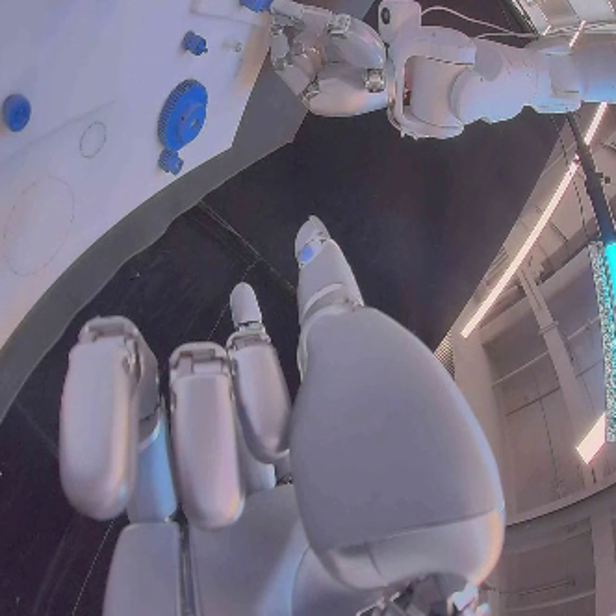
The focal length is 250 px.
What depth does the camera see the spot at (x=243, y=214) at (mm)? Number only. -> 1054
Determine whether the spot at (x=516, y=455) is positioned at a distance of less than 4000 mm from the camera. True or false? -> True
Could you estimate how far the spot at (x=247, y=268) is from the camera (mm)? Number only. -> 1092
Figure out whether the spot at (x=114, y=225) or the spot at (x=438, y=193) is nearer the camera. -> spot at (x=114, y=225)
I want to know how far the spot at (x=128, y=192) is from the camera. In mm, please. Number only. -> 211
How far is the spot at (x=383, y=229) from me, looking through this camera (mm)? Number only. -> 1066
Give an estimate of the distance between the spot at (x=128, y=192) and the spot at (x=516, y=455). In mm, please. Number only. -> 3216
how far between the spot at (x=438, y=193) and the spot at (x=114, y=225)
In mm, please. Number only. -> 1161
